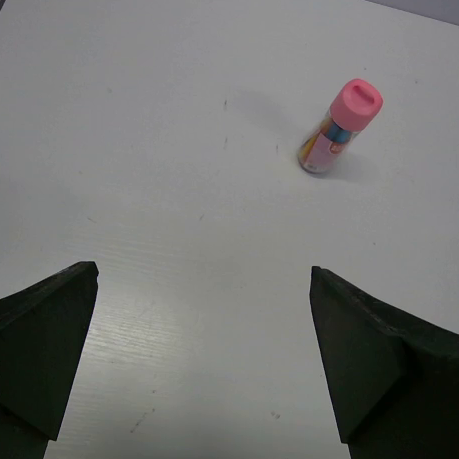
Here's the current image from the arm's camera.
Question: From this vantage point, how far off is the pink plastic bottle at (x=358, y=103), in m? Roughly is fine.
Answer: 0.37 metres

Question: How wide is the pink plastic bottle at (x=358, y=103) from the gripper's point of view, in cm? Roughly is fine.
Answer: 4 centimetres

